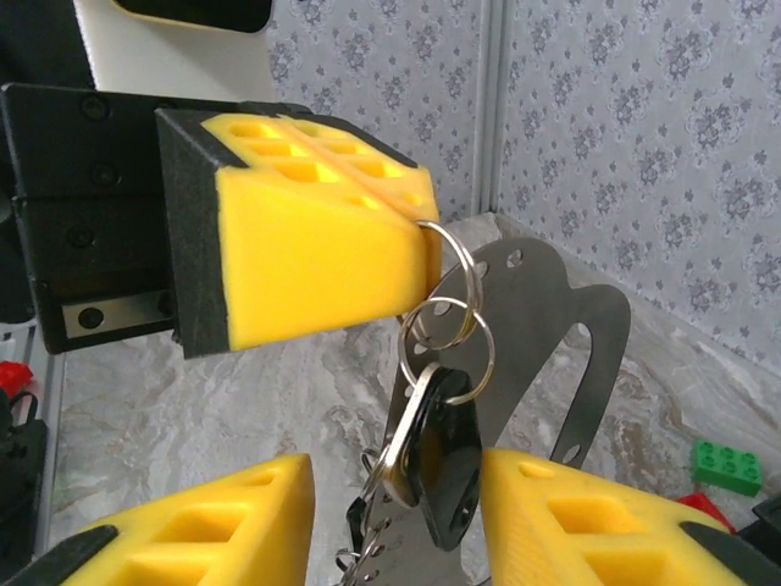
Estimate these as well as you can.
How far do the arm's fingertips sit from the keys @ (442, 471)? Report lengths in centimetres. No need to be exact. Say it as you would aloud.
One centimetre
